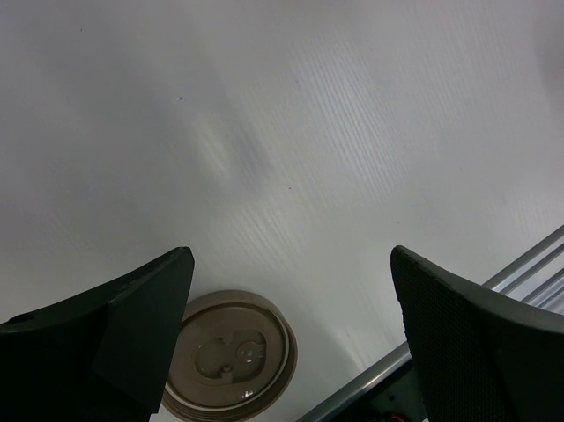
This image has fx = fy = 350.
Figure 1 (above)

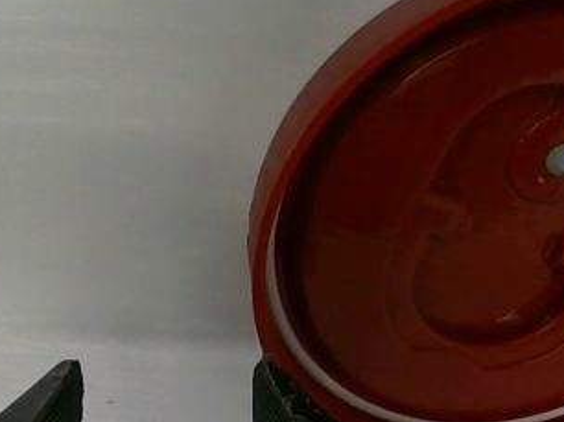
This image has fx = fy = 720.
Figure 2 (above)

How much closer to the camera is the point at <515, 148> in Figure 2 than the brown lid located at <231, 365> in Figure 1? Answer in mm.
138 millimetres.
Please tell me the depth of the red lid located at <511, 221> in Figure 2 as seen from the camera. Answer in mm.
Roughly 162 millimetres.
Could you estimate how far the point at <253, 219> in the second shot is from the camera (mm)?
Roughly 154 millimetres.
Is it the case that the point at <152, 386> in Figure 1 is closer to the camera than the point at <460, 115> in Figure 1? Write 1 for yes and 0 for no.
1
